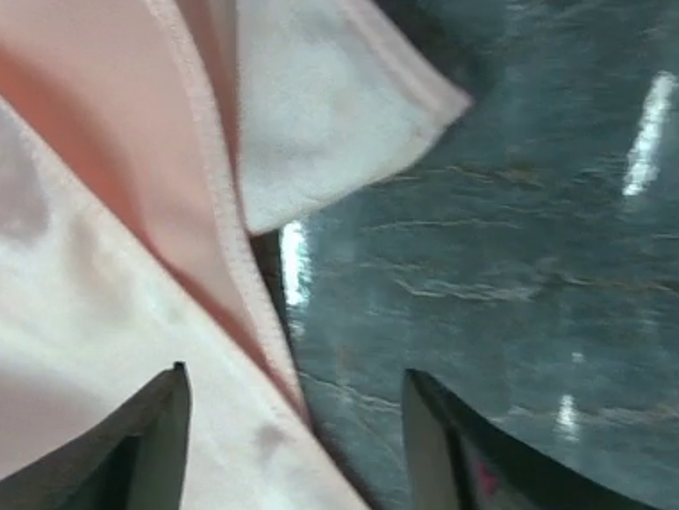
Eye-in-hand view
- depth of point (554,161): 17.1 cm.
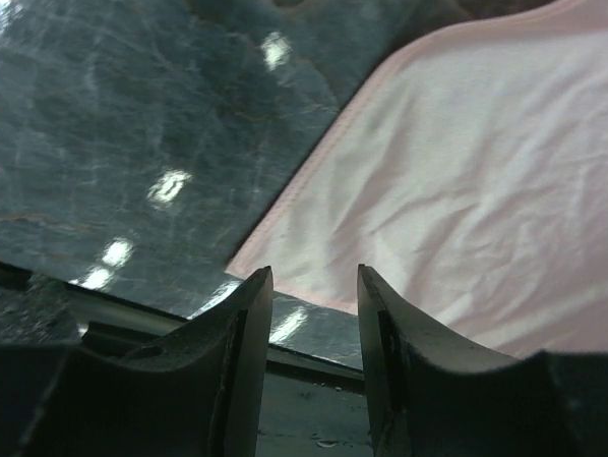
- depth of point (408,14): 13.7 cm.
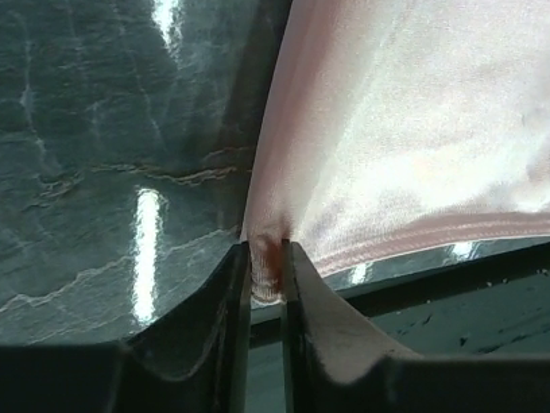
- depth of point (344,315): 9.6 cm.
